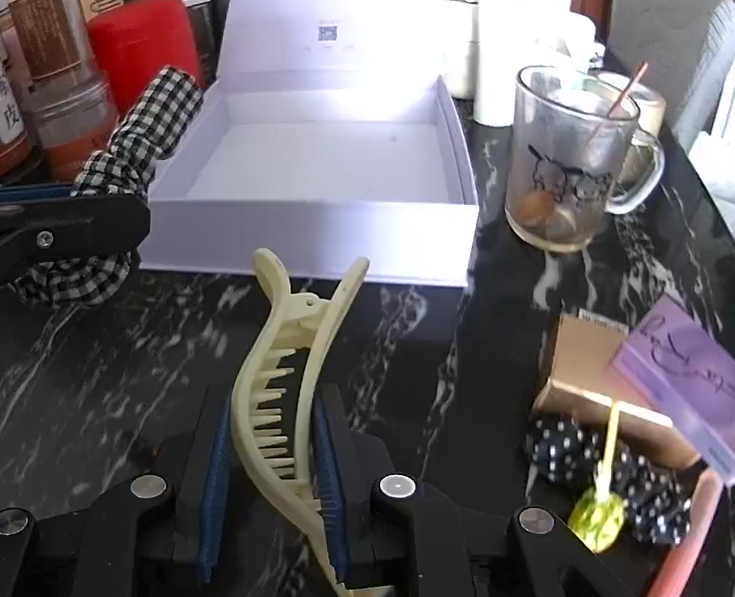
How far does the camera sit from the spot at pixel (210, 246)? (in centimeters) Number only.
27.7
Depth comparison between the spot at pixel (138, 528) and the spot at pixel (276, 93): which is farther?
spot at pixel (276, 93)
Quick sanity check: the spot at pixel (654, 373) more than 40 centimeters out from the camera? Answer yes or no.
no
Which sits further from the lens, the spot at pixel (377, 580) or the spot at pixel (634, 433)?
spot at pixel (634, 433)
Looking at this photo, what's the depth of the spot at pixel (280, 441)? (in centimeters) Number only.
10.8
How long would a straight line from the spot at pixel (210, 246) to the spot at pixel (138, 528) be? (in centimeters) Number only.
23.3
